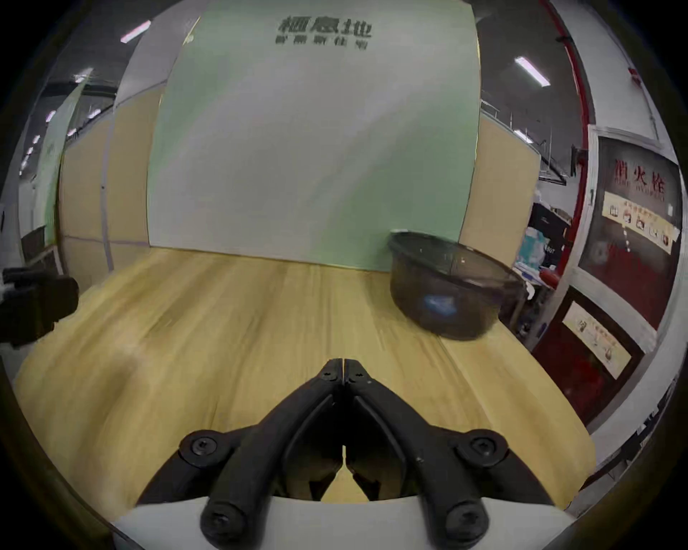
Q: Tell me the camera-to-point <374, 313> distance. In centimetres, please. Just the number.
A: 44.6
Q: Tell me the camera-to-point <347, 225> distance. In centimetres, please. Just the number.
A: 59.3
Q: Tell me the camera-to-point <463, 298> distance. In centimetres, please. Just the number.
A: 32.8
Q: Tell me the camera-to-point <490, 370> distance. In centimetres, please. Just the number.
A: 30.6
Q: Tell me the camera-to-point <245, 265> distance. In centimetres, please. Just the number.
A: 55.0
